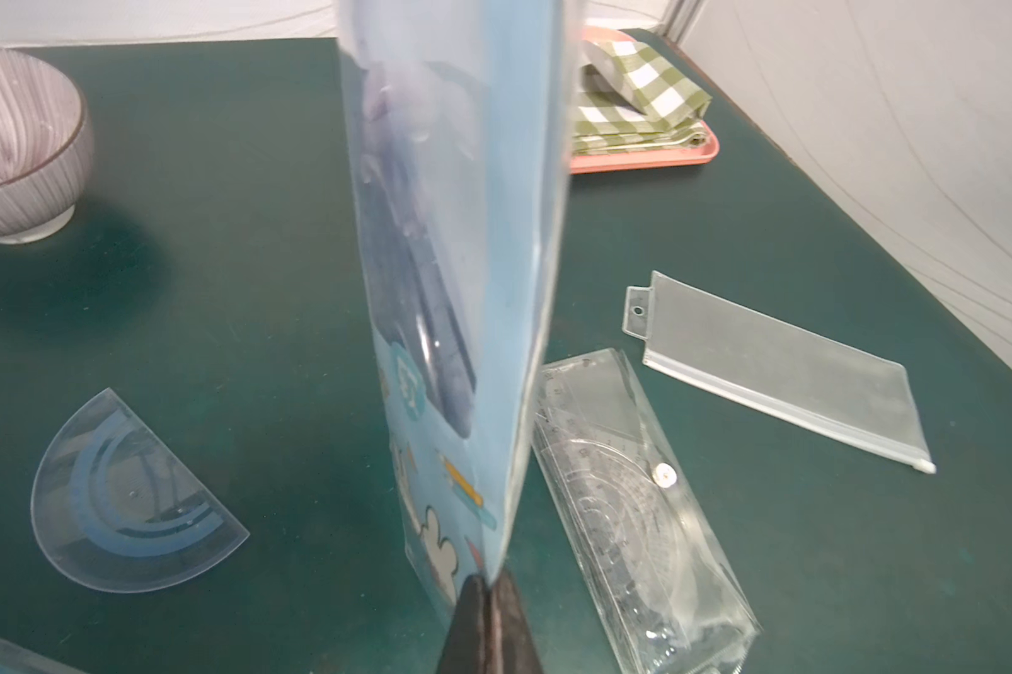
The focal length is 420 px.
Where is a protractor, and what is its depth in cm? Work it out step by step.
Location: (129, 504)
Edges: (50, 444), (183, 581)
Apparent size = sqrt((183 - 50)**2 + (581 - 444)**2) = 191 px
Physical size ~ 9.2 cm
Distance from the camera = focal length * physical size / apparent size = 420 * 9.2 / 191 = 20.2 cm
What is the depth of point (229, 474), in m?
0.212
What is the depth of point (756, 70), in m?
0.540
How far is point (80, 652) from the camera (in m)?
0.170
